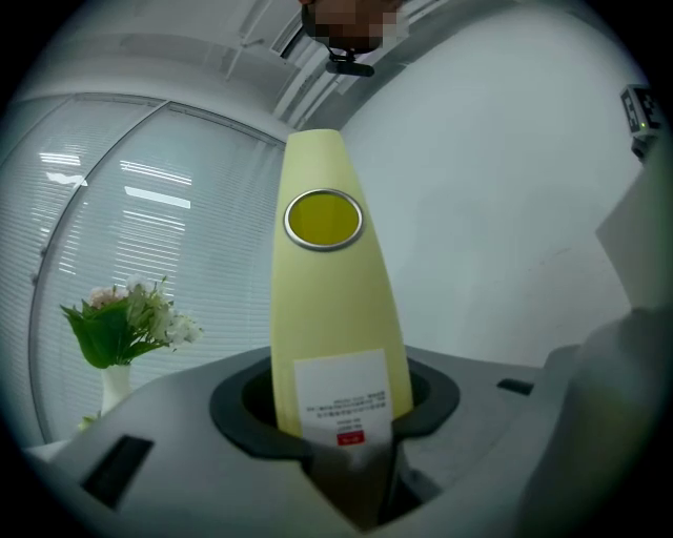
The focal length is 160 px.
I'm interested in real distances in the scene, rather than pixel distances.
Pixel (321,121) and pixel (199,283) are 179.8 cm apart.
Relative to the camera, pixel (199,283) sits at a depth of 49.6 cm.
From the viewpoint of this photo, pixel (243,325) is 55.7 cm away.
